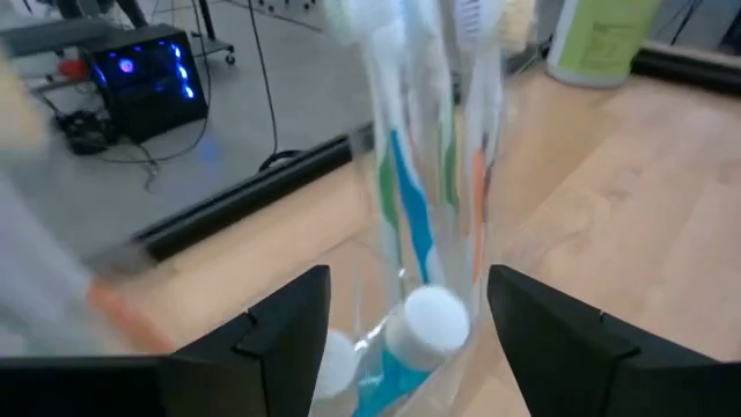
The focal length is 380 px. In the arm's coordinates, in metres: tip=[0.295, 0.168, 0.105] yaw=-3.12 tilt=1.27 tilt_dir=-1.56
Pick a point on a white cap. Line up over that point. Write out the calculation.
White cap: at (428, 326)
Spot straight below the gripper: (403, 313)
Offset right in the image ~ 0.007 m
Offset up in the image ~ -0.004 m
Image right, in the arm's axes = (cos(yaw), sin(yaw)) = (cos(-3.12), sin(-3.12)) = (-1.000, -0.022)
Image up, in the arm's axes = (-sin(yaw), cos(yaw)) = (0.022, -1.000)
Move = offset right * image right + offset up * image up = 0.007 * (-1.000, -0.022) + (-0.004) * (0.022, -1.000) = (-0.007, 0.004) m
Target = tip + move = (0.295, 0.168) + (-0.007, 0.004) = (0.288, 0.172) m
Length of the move = sqrt((-0.007)**2 + 0.004**2) = 0.008 m
Lined up before moving (within 0.02 m)? 0.008 < 0.02, so yes
